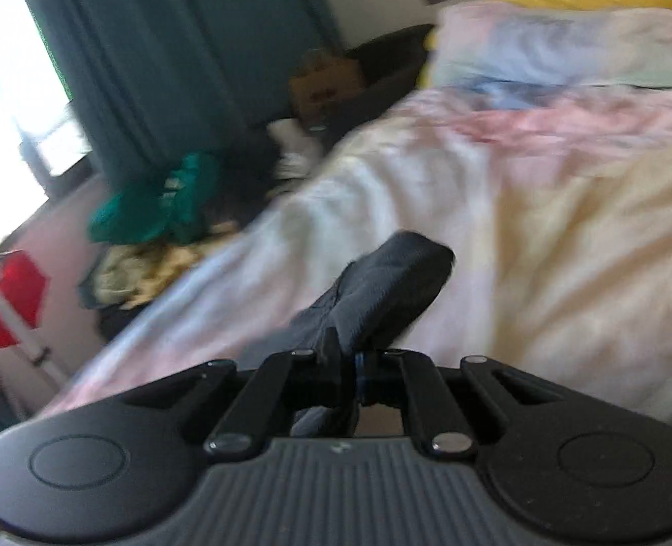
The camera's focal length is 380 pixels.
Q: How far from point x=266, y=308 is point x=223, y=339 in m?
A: They're about 0.06m apart.
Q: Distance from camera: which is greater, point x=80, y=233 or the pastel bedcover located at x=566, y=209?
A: Point x=80, y=233 sits farther back.
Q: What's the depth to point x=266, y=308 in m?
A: 0.41m, roughly.
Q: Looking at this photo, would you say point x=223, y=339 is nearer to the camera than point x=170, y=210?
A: yes
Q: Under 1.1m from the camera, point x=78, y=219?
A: no
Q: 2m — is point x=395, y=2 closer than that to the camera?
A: yes
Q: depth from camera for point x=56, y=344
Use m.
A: Roughly 1.25m from the viewpoint.
